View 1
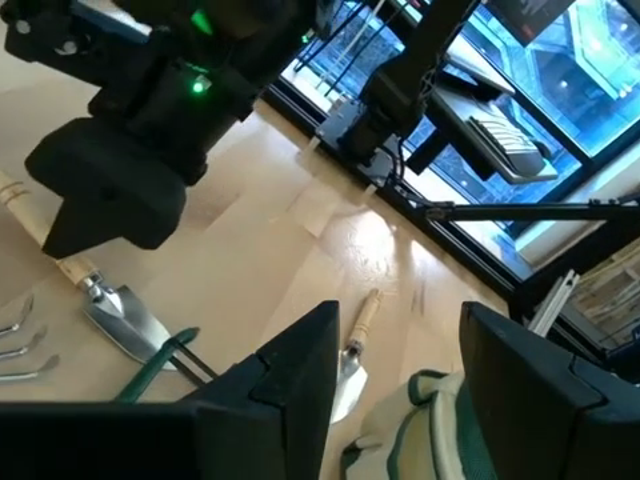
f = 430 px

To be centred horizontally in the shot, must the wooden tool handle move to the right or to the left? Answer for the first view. Right
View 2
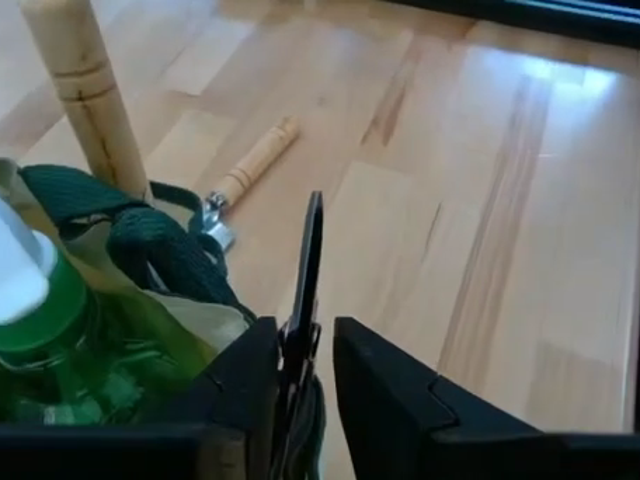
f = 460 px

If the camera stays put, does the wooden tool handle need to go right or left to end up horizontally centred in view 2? Right
